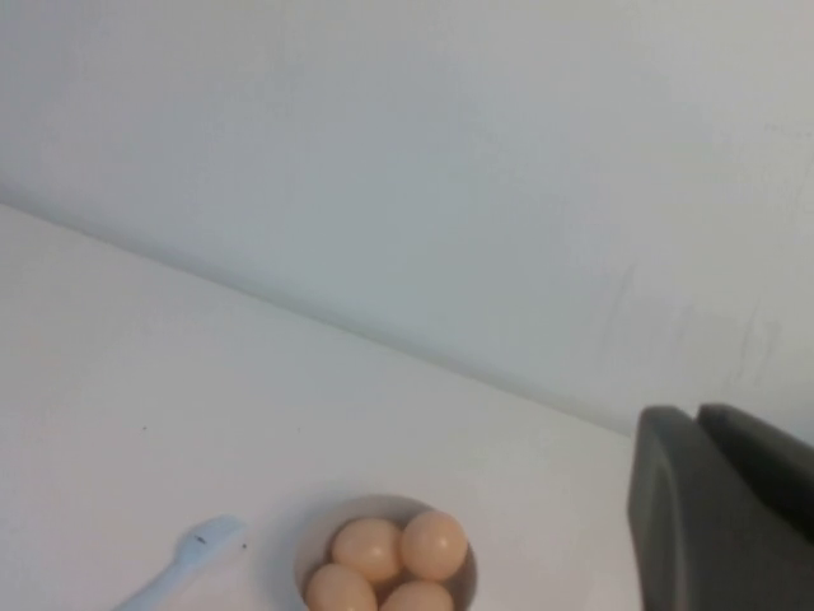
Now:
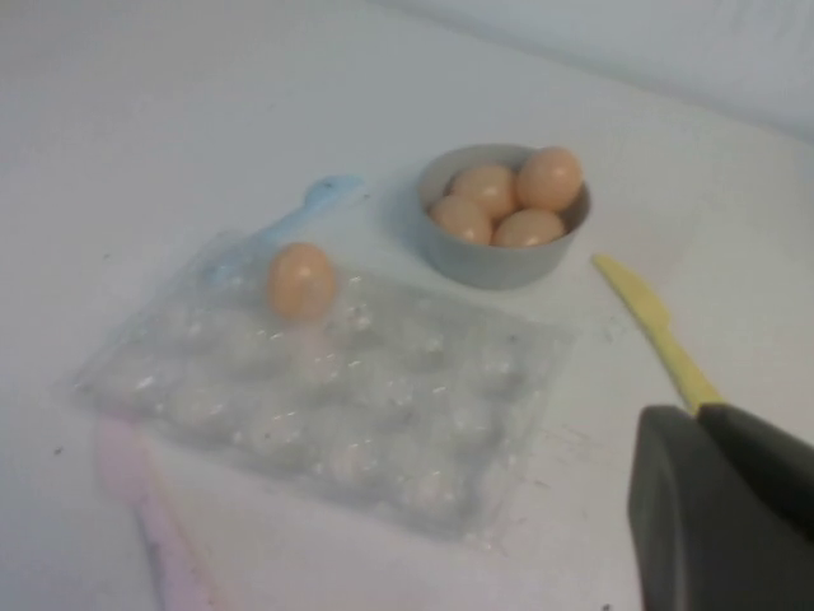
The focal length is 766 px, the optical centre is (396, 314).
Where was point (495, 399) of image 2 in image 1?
out of view
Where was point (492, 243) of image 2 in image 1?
out of view
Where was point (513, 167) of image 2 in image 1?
[399, 521]
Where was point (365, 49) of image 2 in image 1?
[254, 350]
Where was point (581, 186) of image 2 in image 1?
[467, 553]
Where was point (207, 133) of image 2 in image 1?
[75, 465]
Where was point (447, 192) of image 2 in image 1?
[327, 558]
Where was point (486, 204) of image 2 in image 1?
[369, 571]
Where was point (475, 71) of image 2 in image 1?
[364, 376]
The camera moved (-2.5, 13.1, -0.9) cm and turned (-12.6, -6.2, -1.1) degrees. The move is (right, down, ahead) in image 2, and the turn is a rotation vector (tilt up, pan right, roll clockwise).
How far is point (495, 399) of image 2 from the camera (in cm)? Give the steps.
In image 1: out of view, so can't triangulate
Depth by eye ≈ 45.2 cm
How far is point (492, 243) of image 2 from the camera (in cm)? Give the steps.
In image 1: out of view, so can't triangulate
Depth by eye ≈ 51.3 cm
